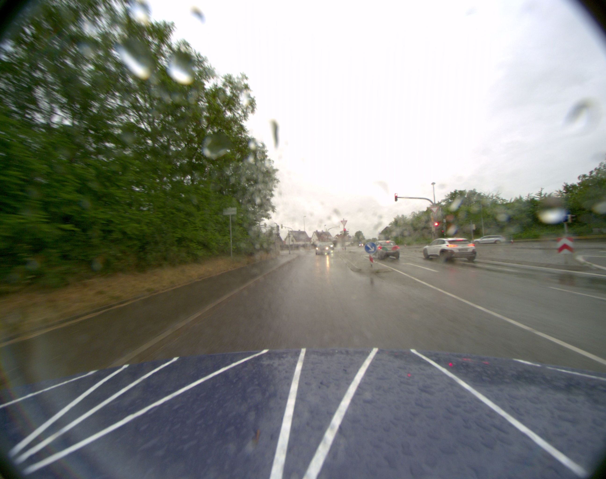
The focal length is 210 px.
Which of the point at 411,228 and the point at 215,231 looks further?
the point at 411,228

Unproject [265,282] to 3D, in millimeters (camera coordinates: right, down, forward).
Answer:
(-1612, 1682, 8885)

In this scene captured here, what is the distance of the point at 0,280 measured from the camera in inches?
152

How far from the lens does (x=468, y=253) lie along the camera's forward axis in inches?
517

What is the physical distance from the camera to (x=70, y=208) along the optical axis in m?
5.61

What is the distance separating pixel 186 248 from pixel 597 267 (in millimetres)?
18087

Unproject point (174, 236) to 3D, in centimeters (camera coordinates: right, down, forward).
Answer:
(-498, -21, 820)

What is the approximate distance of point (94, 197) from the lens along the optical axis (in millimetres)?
5794

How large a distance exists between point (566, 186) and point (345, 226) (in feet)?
154

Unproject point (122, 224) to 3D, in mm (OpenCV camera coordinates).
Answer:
(-5280, -496, 6172)

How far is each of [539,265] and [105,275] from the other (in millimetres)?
17620

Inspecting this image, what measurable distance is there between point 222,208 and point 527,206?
55.0 meters

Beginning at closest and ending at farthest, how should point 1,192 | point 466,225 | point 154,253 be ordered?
point 1,192
point 154,253
point 466,225

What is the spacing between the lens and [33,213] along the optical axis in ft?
14.1

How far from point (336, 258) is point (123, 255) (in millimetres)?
16301

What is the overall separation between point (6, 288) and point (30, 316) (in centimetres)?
68

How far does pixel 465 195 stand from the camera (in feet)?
189

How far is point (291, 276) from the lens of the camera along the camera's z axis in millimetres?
10264

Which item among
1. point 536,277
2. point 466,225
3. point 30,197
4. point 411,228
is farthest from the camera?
point 411,228

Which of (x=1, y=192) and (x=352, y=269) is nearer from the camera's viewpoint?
(x=1, y=192)

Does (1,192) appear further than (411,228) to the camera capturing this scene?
No

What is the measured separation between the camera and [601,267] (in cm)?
993

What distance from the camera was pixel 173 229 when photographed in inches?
351
